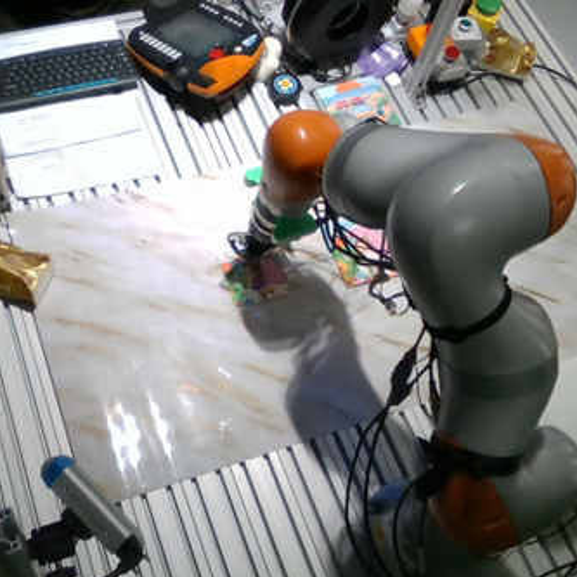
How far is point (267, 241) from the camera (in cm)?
140.7
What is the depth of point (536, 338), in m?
0.877
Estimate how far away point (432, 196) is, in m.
0.810
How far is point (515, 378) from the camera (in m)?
0.888
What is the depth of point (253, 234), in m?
1.417
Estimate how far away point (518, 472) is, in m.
0.931
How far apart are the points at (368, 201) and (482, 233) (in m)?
0.203
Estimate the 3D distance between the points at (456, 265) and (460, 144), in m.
0.180
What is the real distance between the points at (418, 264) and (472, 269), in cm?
5.5
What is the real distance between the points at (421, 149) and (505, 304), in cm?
21.8
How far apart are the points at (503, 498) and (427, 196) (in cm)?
38.0
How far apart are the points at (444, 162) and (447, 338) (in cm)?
20.0
